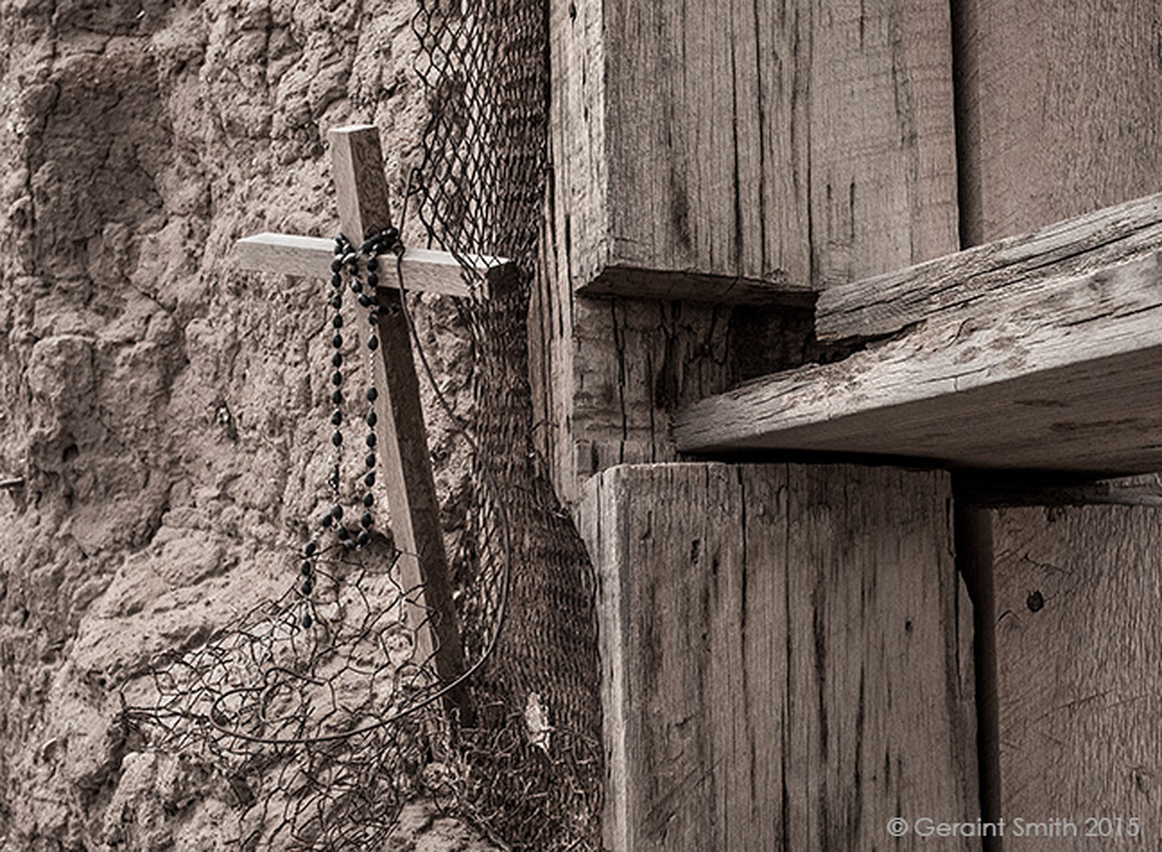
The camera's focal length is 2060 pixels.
Query: At what distance from the camera does the rosary appear in metres? Digits only.
Result: 1.23
Query: Depth reading at the vertical wood plank at column 398, row 417 in metres? Digits only.
Result: 1.25
Query: Guess how far the horizontal wooden beam at column 321, row 259 is from the lens. Give it in metres. Digits only.
Result: 1.26
Query: Tell me the distance between the camera and the spot at pixel column 827, row 508. Give it in metres. Digits only.
Result: 1.23
Query: Find the distance between the spot at pixel column 1103, row 76 and the camera. Give it in metres. Digits only.
Result: 1.31
Query: 0.6 meters: is the spot at pixel column 1082, row 305 farther than that from the camera? Reply YES or NO.
Result: YES
Query: Work out how far the spot at pixel column 494, row 689 is from the camera's viewpoint. Give it in metres. Digits only.
Result: 1.31
Query: Give me the direct distance from the vertical wood plank at column 398, row 417 to the horizontal wooden beam at column 321, row 259. Give it in metres. Digits only.
Result: 0.11
